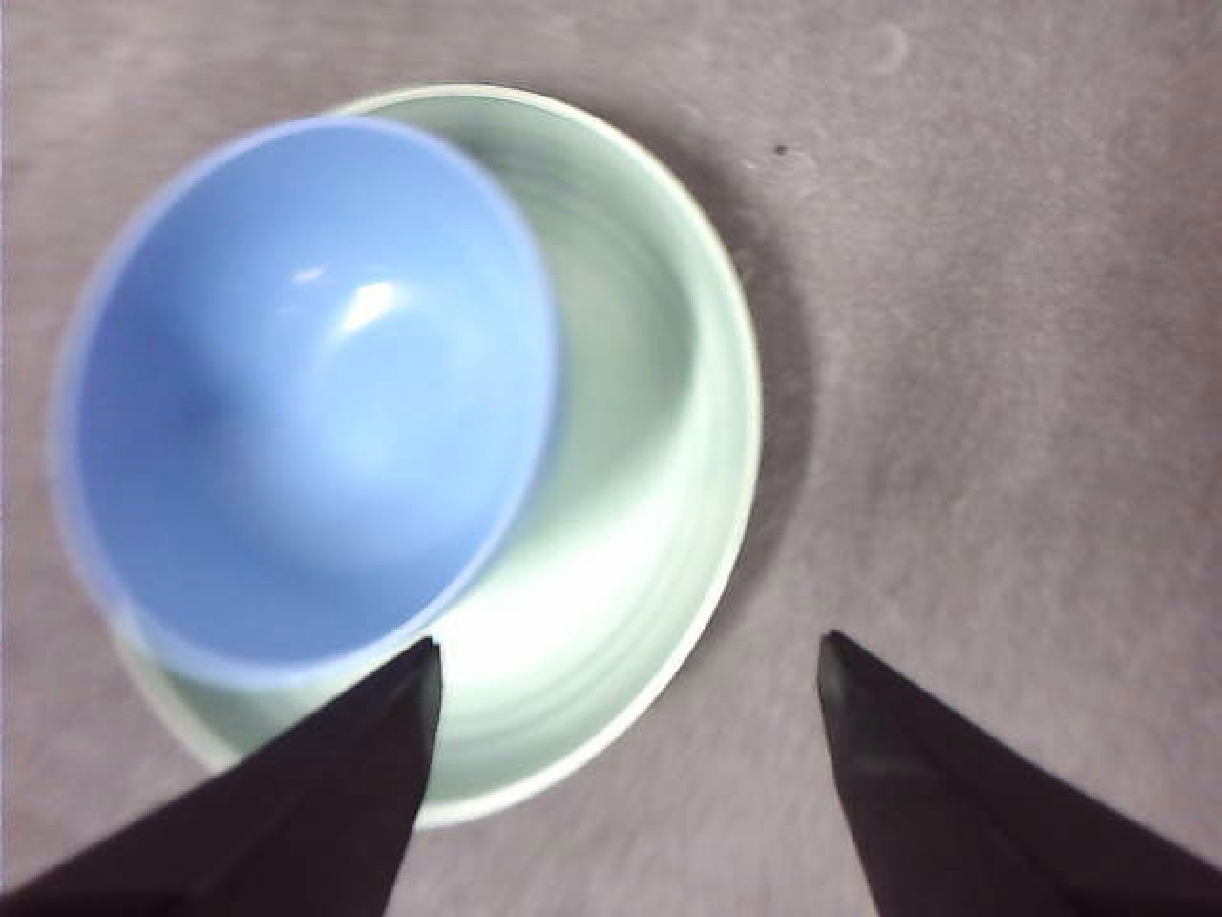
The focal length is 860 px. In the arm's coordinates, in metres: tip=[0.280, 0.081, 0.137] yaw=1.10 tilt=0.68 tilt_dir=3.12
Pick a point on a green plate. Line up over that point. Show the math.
Green plate: at (583, 619)
Going straight down, the gripper lands at: (766, 661)
Offset right in the image ≈ -0.048 m
Offset up in the image ≈ 0.010 m
Image right, in the arm's axes = (cos(yaw), sin(yaw)) = (cos(1.10), sin(1.10)) = (0.454, 0.891)
Image up, in the arm's axes = (-sin(yaw), cos(yaw)) = (-0.891, 0.454)
Move = offset right × image right + offset up × image up = -0.048 × (0.454, 0.891) + 0.010 × (-0.891, 0.454) = (-0.031, -0.038) m
New position = tip + move = (0.280, 0.081) + (-0.031, -0.038) = (0.249, 0.043) m
Length of the move = √((-0.031)² + (-0.038)²) = 0.049 m
Lined up before moving (within 0.02 m)? 0.049 ≥ 0.02, so no
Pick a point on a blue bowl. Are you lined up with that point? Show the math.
Blue bowl: at (312, 377)
Going straight down, the gripper lands at: (766, 661)
Offset right in the image ≈ -0.138 m
Offset up in the image ≈ 0.086 m
Image right, in the arm's axes = (cos(yaw), sin(yaw)) = (cos(1.10), sin(1.10)) = (0.454, 0.891)
Image up, in the arm's axes = (-sin(yaw), cos(yaw)) = (-0.891, 0.454)
Move = offset right × image right + offset up × image up = -0.138 × (0.454, 0.891) + 0.086 × (-0.891, 0.454) = (-0.139, -0.084) m
New position = tip + move = (0.280, 0.081) + (-0.139, -0.084) = (0.141, -0.003) m
Length of the move = √((-0.139)² + (-0.084)²) = 0.162 m
Lined up (within 0.02 m)? 0.162 ≥ 0.02, so no
